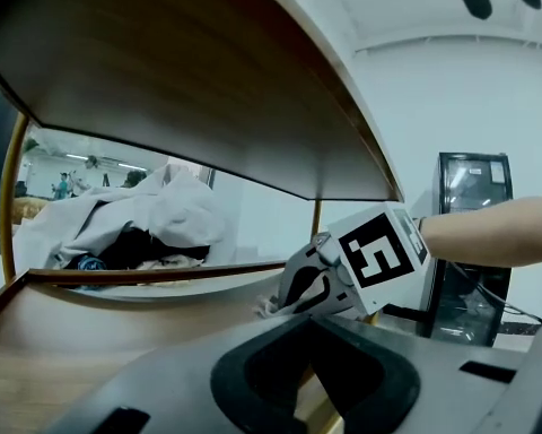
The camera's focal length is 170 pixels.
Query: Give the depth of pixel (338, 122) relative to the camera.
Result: about 5.1in
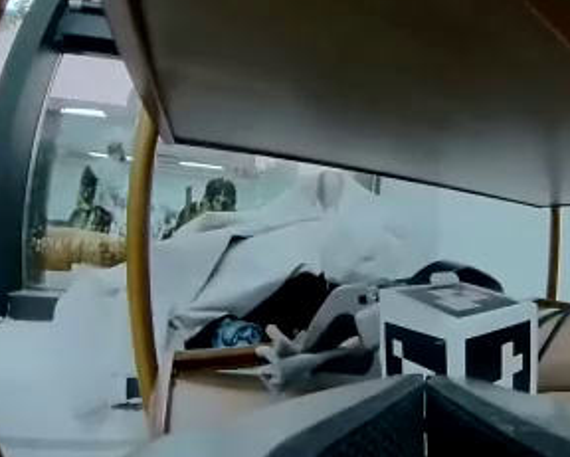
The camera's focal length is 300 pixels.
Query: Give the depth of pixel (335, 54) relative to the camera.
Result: about 4.6in
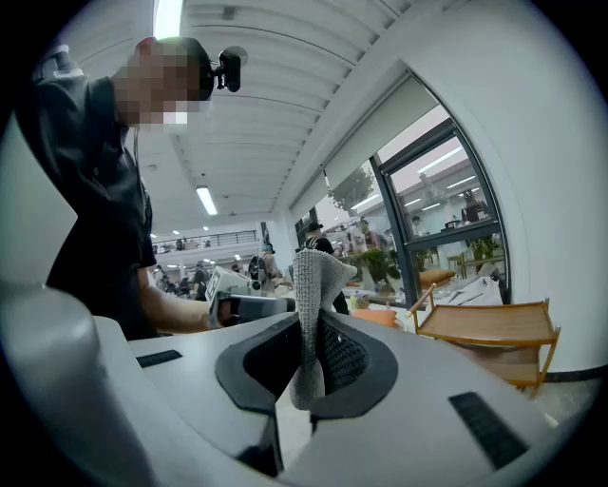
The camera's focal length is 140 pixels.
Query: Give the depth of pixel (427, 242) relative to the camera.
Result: about 40.8in
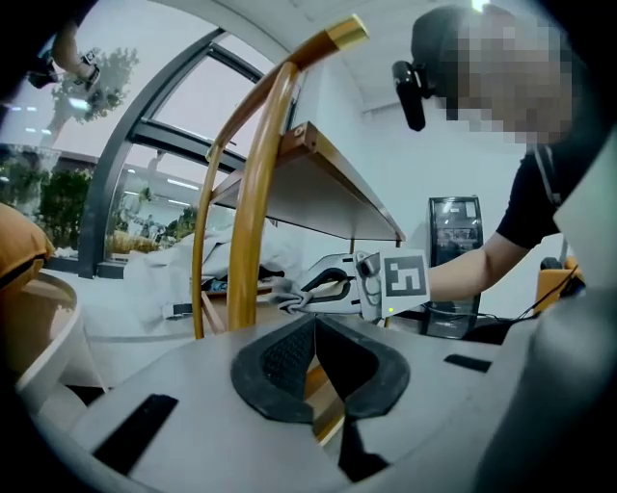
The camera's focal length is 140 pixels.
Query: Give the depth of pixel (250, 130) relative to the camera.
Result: about 29.6in
